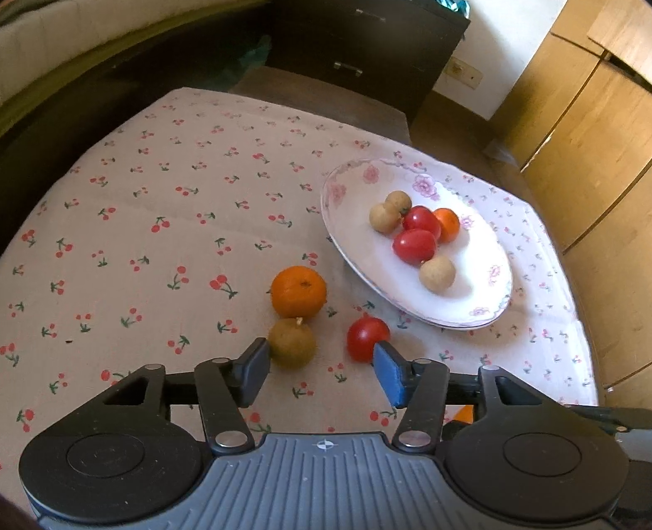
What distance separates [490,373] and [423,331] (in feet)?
0.452

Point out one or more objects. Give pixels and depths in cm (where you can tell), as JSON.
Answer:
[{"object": "cherry-print cloth", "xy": [160, 227], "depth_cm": 20.0}, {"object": "brown fruit", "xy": [291, 342], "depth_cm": 16.2}, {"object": "white floral plate", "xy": [484, 294], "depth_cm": 24.4}, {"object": "red tomato", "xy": [367, 338]}]

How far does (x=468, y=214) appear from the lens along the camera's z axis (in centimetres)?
29.7

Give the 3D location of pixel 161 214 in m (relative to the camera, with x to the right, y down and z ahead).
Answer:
(-0.123, -0.039, 0.207)

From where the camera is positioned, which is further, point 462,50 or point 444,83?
point 444,83

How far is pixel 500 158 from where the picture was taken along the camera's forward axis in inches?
44.25

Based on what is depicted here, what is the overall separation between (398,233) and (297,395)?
6.49 inches

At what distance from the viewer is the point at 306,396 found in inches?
6.66

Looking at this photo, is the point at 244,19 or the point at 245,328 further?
the point at 244,19

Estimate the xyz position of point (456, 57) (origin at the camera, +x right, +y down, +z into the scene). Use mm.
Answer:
(571, -915, 1054)

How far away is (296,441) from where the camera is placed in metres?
0.059

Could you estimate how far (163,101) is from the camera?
1.004 feet

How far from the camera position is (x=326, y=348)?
192mm

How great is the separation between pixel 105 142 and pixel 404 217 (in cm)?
29.8

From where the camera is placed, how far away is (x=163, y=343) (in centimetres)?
15.7

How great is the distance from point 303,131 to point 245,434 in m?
0.346

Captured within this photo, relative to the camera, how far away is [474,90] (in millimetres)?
1153

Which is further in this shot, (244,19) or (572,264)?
(572,264)
